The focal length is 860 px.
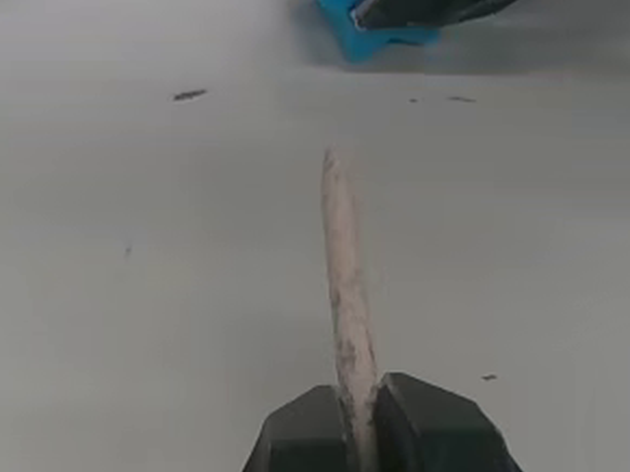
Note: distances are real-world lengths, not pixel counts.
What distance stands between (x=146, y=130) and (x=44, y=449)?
77 millimetres

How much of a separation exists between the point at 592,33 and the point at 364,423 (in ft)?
0.493

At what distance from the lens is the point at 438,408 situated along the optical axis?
84 millimetres

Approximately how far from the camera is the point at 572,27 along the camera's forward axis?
0.213m

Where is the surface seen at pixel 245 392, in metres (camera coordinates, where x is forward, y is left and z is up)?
(0.147, 0.012, -0.027)

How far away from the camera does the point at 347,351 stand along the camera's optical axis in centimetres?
10.1

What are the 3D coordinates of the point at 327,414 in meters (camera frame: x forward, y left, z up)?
(0.086, -0.001, -0.018)

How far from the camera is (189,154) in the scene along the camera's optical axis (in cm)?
18.5

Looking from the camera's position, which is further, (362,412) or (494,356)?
(494,356)

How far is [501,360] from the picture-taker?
15.2 centimetres

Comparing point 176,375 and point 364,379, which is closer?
point 364,379

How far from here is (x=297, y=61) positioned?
0.670 feet

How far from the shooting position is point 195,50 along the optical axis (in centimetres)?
20.7

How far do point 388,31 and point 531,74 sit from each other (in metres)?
0.034

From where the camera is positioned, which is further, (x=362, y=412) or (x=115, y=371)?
(x=115, y=371)

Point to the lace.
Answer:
(340,269)

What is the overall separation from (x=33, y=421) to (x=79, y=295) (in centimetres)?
2.7

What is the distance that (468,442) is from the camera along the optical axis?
0.076 metres
